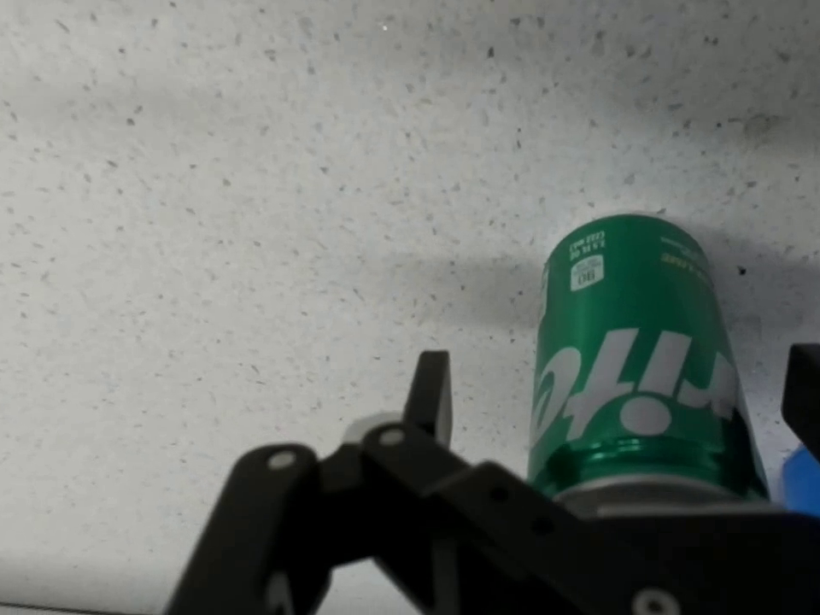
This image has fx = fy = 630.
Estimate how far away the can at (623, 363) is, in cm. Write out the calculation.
True size ≈ 5.3 cm
Opposite edges: (534, 372), (733, 354)
Size in pixels = sqrt((733 - 534)^2 + (372 - 354)^2) = 200 px
Depth = focal length * true size / size in pixels = 630 * 5.3 / 200 = 16.7 cm
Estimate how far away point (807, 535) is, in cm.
9.3
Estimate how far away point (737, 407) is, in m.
0.15
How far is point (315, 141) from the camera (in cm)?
19.3
